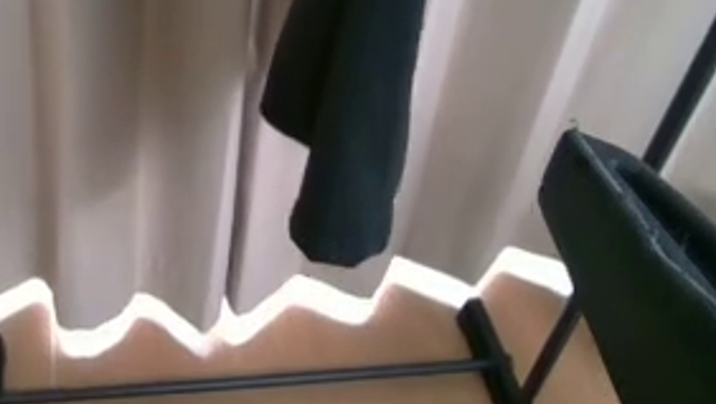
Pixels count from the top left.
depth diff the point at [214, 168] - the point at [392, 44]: 615 millimetres
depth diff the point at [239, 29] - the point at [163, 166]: -158 millimetres
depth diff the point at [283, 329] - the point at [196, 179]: 227 millimetres
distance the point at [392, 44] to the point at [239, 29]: 513 millimetres
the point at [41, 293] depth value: 1213 millimetres
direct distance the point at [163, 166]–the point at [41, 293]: 306 millimetres
